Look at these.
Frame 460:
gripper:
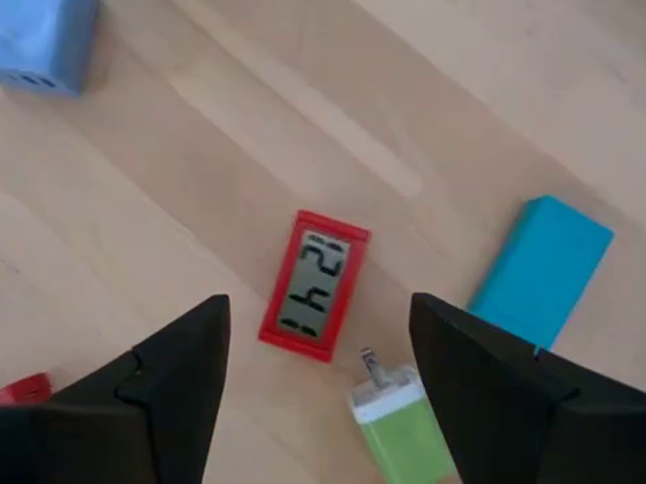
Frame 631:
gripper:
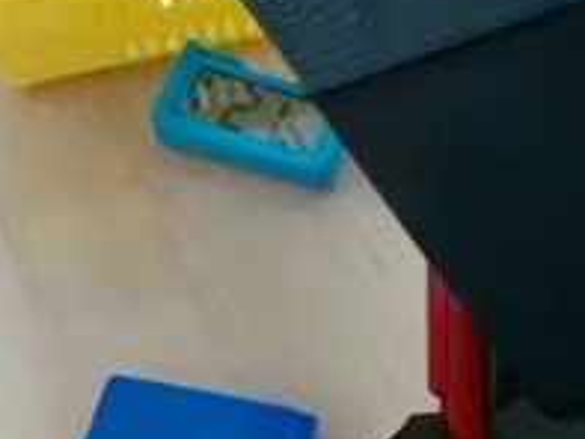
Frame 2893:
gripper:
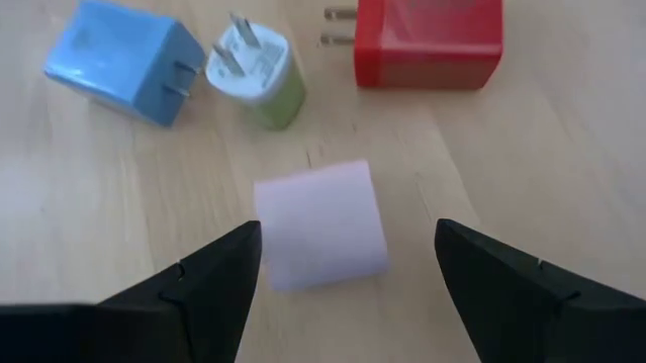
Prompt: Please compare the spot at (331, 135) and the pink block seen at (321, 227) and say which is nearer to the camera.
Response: The pink block seen at (321, 227).

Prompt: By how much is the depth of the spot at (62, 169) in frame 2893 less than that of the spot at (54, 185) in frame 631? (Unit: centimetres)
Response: 17.7 cm.

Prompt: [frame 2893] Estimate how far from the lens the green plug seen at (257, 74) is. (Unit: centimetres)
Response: Approximately 12.3 cm.

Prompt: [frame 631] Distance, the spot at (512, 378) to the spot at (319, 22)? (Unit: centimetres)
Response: Approximately 4.0 cm.

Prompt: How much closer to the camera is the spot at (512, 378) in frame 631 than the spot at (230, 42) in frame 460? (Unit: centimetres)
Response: 12.3 cm.

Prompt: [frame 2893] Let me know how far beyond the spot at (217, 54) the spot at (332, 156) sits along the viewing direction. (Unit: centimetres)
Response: Approximately 2.2 cm.

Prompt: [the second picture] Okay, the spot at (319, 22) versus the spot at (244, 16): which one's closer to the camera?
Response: The spot at (319, 22).

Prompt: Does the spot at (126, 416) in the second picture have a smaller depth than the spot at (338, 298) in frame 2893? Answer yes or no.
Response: No.

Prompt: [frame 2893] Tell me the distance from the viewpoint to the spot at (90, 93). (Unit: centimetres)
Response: Approximately 15.0 cm.

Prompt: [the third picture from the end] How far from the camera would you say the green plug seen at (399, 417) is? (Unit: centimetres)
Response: Approximately 17.5 cm.

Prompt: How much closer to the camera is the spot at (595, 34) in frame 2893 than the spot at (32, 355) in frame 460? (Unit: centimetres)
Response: 6.1 cm.

